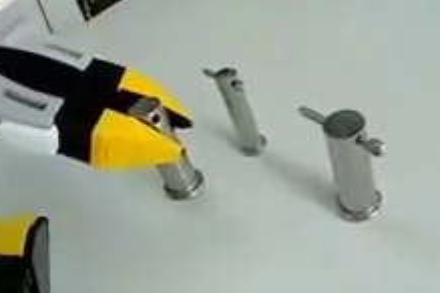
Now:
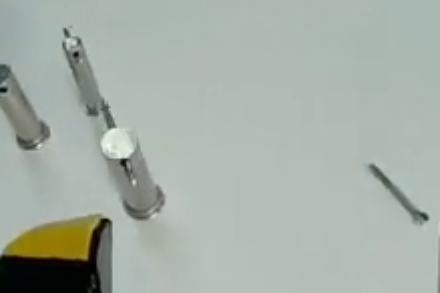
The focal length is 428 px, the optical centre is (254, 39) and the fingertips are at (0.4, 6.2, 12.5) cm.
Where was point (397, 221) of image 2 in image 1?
out of view
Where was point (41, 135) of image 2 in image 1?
[194, 182]
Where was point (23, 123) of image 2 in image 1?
[176, 174]
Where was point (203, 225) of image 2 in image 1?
[424, 199]
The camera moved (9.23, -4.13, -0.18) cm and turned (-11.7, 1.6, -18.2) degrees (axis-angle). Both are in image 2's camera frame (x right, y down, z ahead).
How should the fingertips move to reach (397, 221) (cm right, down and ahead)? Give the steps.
In image 1: out of view, so can't triangulate
Depth ~ 22.7 cm
Right of the camera ~ 8.5 cm
Down from the camera ~ 10.8 cm
Offset = (right, down, depth) - fingertips = (8.5, 10.8, 22.7) - (0.4, 6.2, 12.5) = (8.1, 4.6, 10.2) cm
Between the fingers? no
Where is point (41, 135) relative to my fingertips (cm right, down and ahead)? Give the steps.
In image 1: (194, 182)
Lens distortion: too large to triangulate
Depth ~ 26.6 cm
Right of the camera ~ -14.8 cm
Down from the camera ~ 6.7 cm
Offset = (right, down, depth) - fingertips = (-14.8, 6.7, 26.6) - (0.4, 6.2, 12.5) = (-15.2, 0.5, 14.1) cm
Between the fingers? no
